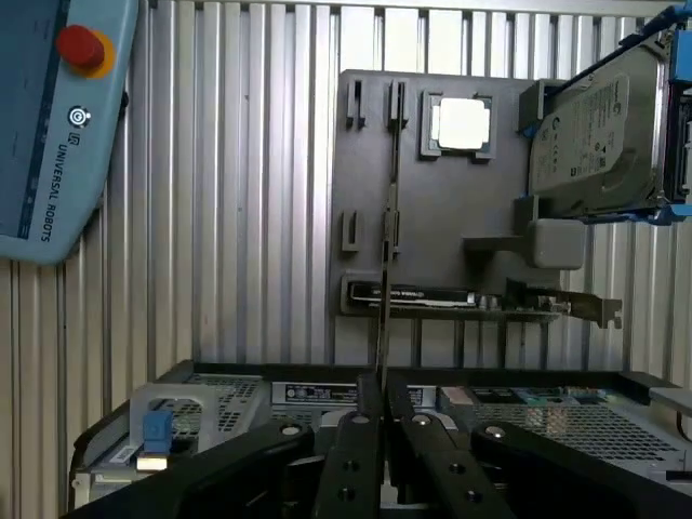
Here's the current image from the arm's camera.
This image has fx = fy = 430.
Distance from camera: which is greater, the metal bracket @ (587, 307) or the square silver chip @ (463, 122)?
The square silver chip.
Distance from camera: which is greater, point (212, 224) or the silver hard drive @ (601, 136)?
Point (212, 224).
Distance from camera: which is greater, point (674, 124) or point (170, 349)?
Point (170, 349).
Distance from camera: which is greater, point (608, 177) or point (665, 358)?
Point (665, 358).
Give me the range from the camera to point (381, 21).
Roughly 38.1 centimetres.
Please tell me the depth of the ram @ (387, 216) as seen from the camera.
Roughly 36.7 centimetres.
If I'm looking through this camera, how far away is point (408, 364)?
Roughly 38.7 centimetres.
